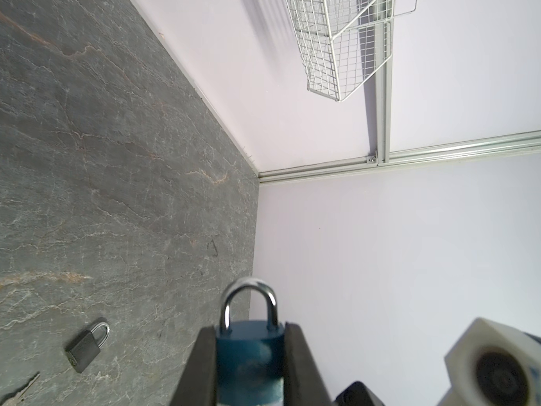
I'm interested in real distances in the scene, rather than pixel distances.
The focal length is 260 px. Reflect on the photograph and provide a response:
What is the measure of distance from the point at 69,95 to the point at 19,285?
211mm

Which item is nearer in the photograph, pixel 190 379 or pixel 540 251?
pixel 190 379

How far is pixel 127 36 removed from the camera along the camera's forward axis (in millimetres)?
393

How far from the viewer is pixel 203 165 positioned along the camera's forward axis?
0.577 meters

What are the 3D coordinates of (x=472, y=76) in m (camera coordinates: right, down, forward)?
(0.408, -0.242, 0.574)

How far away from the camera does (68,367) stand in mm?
284

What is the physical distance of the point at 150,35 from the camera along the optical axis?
0.444 meters

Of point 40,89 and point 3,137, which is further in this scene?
point 40,89

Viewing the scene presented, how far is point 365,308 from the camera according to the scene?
718 millimetres

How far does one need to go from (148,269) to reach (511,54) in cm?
74.4

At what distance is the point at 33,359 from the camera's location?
9.89 inches

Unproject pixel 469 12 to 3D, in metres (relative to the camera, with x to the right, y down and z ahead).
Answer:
(0.323, -0.293, 0.457)

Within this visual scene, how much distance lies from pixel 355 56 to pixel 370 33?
59 mm

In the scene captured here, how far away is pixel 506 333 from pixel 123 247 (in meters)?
0.393

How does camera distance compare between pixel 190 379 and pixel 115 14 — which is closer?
pixel 190 379

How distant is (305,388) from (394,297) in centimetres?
73.1

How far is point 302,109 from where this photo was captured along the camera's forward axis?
2.231 ft

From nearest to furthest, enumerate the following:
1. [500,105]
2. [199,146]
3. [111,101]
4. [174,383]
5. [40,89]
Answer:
[40,89]
[111,101]
[174,383]
[199,146]
[500,105]

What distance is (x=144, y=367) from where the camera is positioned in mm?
386

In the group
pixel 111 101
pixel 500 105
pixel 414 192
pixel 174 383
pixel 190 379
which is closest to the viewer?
pixel 190 379

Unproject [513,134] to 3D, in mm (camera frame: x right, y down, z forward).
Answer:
(613, -166, 734)

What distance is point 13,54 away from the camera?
0.247 metres

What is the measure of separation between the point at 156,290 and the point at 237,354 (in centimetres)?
39.1
